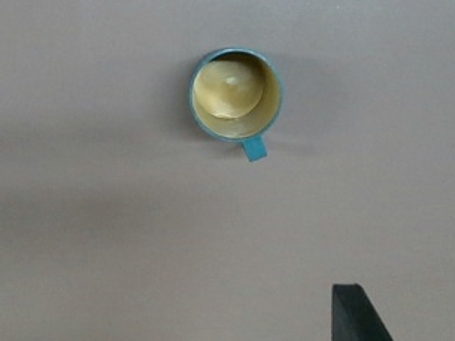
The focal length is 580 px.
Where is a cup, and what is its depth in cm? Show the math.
Location: (234, 84)
Endpoints: (222, 138), (249, 50)
Apparent span = sqrt((249 - 222)^2 + (138 - 50)^2) = 92 px
Actual span: about 9.3 cm
Distance from the camera = focal length * actual span / apparent span = 580 * 9.3 / 92 = 58.6 cm
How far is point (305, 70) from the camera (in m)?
0.593
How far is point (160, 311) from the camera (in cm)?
61.6
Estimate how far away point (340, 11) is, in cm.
58.8
